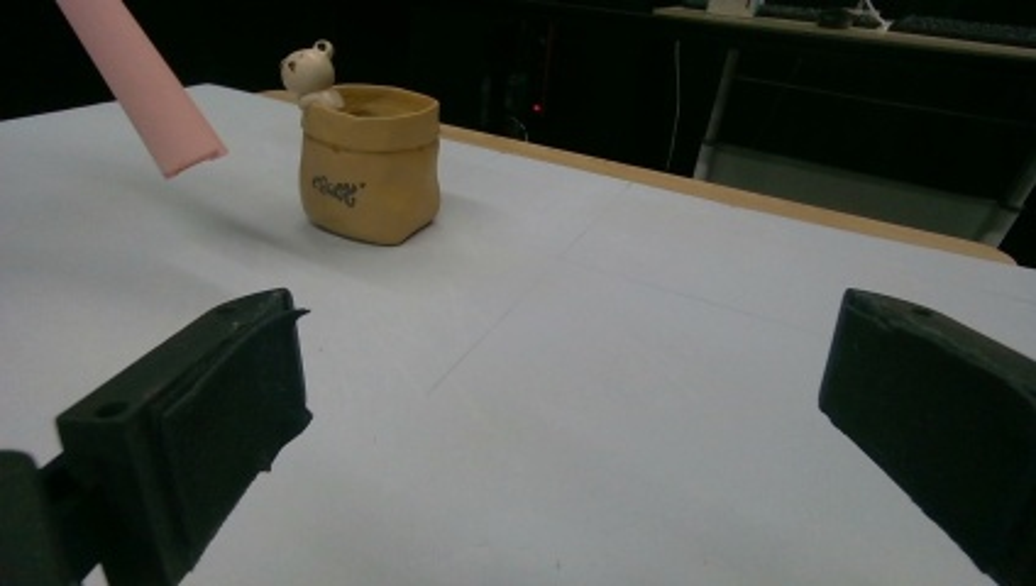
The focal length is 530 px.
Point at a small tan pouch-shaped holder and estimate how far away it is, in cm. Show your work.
Pixel: (367, 167)
Edge pixels: (301, 164), (436, 164)
Apparent span = 436 − 301 = 135 px
Actual span ≈ 7.7 cm
Distance = focal length × actual span ÷ apparent span = 530 × 7.7 ÷ 135 = 30.2 cm
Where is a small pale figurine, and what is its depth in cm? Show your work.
Pixel: (306, 69)
Edge pixels: (285, 83), (333, 74)
Apparent span = √((333 − 285)² + (83 − 74)²) = 49 px
Actual span ≈ 2.5 cm
Distance = focal length × actual span ÷ apparent span = 530 × 2.5 ÷ 49 = 27.0 cm
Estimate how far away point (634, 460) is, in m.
0.193
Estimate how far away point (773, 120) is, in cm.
152.5
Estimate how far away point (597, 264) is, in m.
0.312
